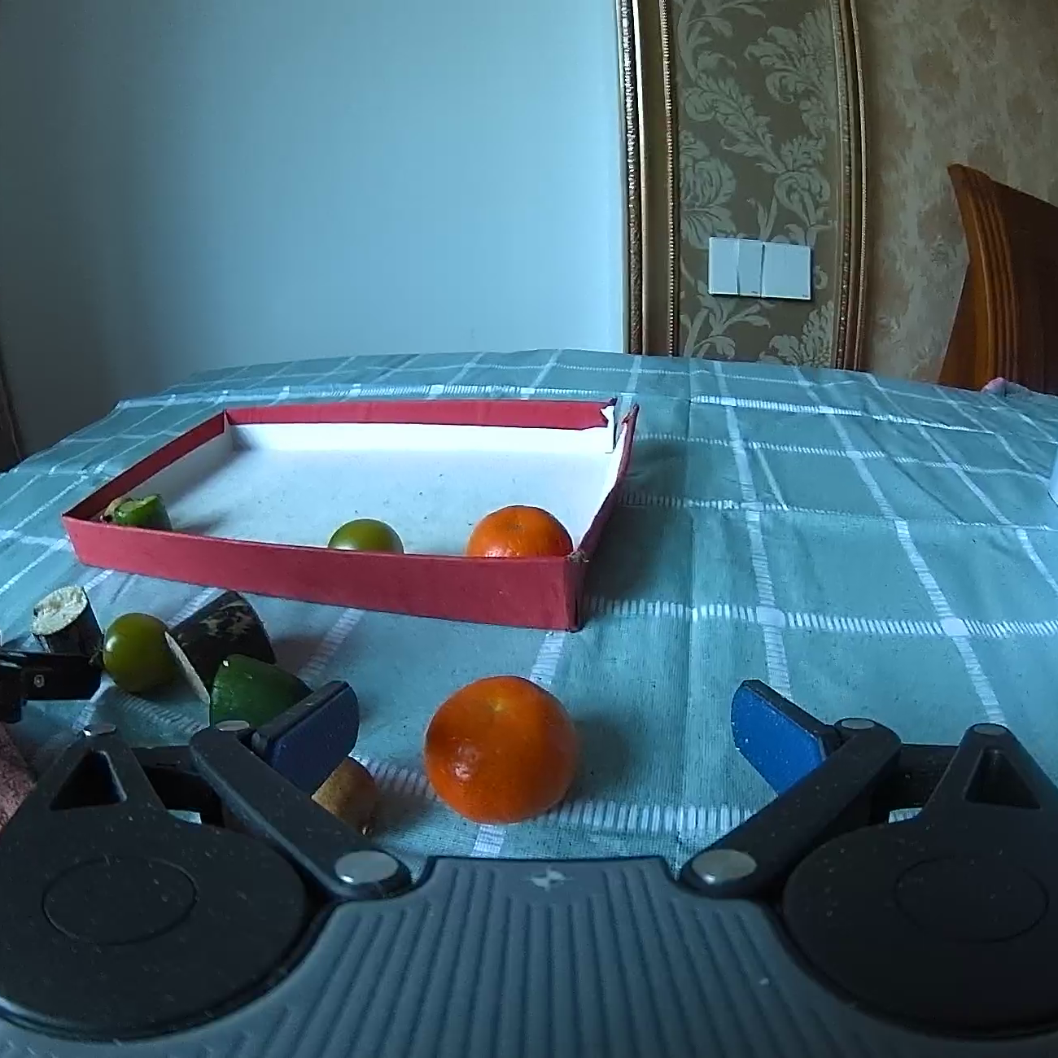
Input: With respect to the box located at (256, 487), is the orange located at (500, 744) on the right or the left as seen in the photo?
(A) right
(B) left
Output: A
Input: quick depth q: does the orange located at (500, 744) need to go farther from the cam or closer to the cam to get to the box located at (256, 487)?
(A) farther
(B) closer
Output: A
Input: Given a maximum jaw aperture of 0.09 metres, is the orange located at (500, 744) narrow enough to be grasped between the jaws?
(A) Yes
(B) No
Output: A
